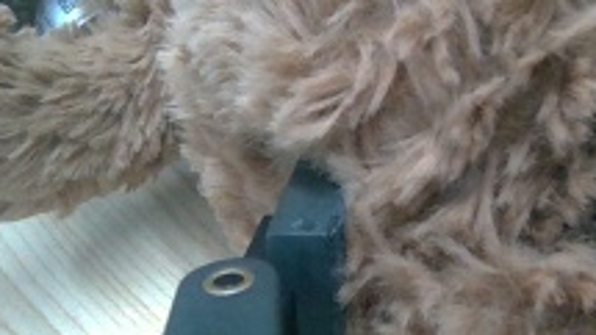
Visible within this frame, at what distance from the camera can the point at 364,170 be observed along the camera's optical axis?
0.268 feet

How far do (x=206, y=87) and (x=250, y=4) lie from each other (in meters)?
0.015

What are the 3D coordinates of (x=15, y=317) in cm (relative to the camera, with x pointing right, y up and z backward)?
(-7.8, -4.2, -19.0)

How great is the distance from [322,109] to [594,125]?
37 millimetres

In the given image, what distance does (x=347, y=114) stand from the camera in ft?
0.265

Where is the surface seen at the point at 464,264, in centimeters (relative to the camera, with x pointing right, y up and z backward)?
(2.2, -1.3, -7.7)

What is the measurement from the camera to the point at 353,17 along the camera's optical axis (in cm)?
8.1

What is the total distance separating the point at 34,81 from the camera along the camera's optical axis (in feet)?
0.523

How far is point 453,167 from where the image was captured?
77mm

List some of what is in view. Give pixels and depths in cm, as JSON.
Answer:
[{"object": "bear", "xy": [519, 23], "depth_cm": 7.3}]

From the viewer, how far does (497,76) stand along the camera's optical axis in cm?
7.4

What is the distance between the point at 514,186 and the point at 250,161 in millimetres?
40

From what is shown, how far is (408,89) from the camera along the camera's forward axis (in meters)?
0.078

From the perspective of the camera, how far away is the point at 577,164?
7.6 cm

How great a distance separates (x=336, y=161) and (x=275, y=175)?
0.045 ft

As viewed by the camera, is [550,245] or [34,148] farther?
[34,148]

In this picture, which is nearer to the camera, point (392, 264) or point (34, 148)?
point (392, 264)
